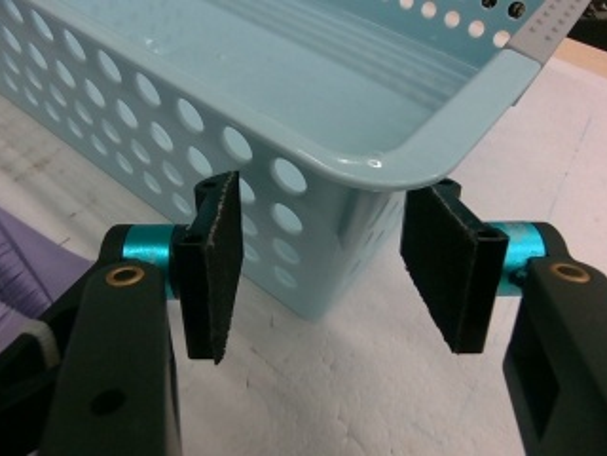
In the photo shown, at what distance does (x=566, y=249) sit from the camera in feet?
0.265

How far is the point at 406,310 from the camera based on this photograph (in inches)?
5.89

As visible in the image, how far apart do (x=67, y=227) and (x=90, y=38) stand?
78 millimetres

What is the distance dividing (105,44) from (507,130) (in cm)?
19.7

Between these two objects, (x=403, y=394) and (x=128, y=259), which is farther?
(x=403, y=394)

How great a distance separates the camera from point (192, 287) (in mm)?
72

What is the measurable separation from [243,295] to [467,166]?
12.6cm

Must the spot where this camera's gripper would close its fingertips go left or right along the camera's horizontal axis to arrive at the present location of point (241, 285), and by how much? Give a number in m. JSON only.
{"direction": "left", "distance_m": 0.027}

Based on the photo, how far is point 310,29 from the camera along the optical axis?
0.836 ft

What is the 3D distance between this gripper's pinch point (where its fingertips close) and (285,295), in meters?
0.032

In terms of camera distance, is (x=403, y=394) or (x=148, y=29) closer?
(x=403, y=394)

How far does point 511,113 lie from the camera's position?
22.9 cm

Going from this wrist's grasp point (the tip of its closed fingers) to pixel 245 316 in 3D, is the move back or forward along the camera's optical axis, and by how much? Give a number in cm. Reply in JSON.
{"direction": "forward", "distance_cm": 2.9}

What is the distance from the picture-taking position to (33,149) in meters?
0.177

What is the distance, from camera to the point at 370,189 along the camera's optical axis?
7.9 cm

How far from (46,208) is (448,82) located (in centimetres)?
21.3

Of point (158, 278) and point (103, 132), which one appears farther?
point (103, 132)

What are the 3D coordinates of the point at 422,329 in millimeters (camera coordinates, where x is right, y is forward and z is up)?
(42, 146, -36)

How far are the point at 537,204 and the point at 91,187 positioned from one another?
0.642ft

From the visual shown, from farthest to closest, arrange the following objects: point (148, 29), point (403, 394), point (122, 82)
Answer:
point (148, 29)
point (403, 394)
point (122, 82)

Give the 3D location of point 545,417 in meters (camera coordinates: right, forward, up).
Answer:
(0.037, 0.064, -0.029)

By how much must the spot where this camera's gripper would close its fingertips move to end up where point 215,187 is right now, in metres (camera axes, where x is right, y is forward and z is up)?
(-0.024, -0.025, 0.015)

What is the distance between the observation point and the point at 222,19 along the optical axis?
256 mm

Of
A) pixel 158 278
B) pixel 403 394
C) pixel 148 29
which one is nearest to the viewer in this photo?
pixel 158 278

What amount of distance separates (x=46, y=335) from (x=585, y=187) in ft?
0.739

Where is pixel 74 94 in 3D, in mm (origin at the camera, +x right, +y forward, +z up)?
(-81, 142, 47)

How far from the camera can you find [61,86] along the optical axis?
5.71 inches
